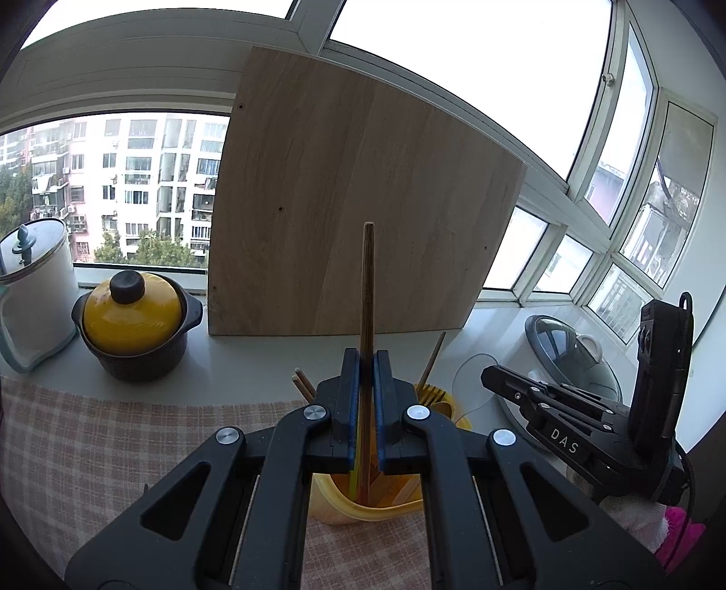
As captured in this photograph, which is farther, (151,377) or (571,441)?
(151,377)

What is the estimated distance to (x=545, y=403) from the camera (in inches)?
5.42

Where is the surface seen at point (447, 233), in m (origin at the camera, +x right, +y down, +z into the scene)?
(0.150, -0.095, 0.477)

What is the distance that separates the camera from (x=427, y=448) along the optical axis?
0.065 m

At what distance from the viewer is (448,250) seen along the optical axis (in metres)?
0.499

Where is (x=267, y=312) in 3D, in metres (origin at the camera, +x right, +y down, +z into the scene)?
(-0.147, 0.040, 0.407)

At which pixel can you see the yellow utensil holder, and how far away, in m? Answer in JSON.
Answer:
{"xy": [363, 508], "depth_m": 0.138}

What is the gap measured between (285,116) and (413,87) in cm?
23.8

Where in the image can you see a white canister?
(34,291)

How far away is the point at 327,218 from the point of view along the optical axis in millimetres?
374

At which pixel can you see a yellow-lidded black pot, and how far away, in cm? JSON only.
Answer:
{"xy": [134, 327], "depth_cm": 23.5}

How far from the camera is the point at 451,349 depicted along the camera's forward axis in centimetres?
56.3

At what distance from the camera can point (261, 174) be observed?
0.307 metres

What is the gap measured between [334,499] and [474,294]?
544 millimetres

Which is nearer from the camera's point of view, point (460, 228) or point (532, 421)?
point (532, 421)

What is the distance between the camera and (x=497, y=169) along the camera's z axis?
0.453m

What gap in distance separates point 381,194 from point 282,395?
1.035 ft

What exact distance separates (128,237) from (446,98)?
626 mm

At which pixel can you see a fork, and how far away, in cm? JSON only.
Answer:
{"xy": [432, 395], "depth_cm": 25.1}

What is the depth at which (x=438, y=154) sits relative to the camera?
1.279 ft

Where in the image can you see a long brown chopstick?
(366, 291)

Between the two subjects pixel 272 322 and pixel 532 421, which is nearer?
pixel 532 421

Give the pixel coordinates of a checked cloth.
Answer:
(114, 454)
